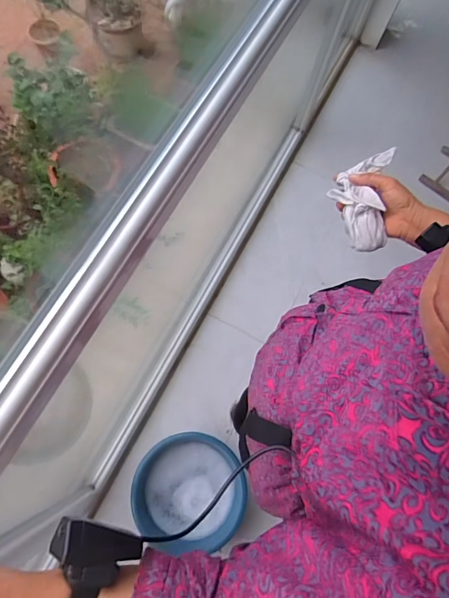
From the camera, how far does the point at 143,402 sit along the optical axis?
4.835 ft

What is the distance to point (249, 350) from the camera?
154.1 cm

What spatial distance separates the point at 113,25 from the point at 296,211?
136.1 cm

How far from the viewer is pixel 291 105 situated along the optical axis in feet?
6.06

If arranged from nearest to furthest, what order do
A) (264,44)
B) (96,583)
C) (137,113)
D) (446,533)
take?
(446,533) → (96,583) → (264,44) → (137,113)

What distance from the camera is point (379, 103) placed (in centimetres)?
197.1

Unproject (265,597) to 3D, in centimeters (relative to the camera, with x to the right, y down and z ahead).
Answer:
(3.0, 21.6, 28.9)

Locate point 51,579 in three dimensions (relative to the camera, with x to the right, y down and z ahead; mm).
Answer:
(-137, 222, 315)

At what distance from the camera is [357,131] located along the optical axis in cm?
194.1

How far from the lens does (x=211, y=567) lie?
14.16 inches

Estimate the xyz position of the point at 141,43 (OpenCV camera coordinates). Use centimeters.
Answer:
(-46.0, -141.3, 220.6)

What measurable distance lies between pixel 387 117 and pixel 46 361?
2.05 meters

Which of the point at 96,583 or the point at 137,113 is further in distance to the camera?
the point at 137,113

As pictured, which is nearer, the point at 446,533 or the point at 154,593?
the point at 446,533

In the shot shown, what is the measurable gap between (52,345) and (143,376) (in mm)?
1089

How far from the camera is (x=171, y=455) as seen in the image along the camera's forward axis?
1384mm

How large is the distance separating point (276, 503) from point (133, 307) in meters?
0.78

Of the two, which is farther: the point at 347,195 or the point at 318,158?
the point at 318,158

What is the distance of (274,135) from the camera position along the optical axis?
1818 mm

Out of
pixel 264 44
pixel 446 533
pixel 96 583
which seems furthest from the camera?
pixel 264 44

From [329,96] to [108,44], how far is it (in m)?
1.17

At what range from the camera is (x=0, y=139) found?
4.054 ft

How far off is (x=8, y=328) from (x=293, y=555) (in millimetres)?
1645
